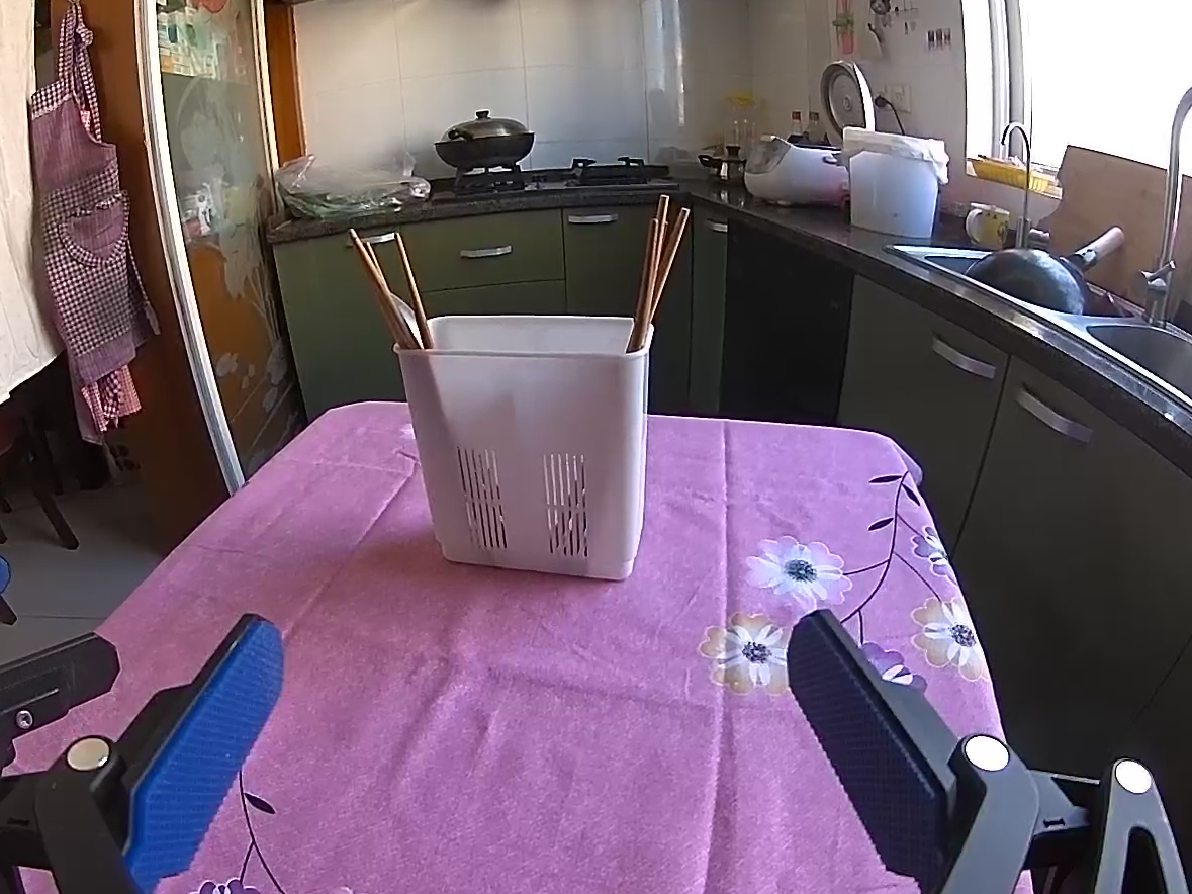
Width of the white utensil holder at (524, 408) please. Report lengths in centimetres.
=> approx. 13.6 cm
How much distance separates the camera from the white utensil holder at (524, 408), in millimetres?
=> approx. 343 mm
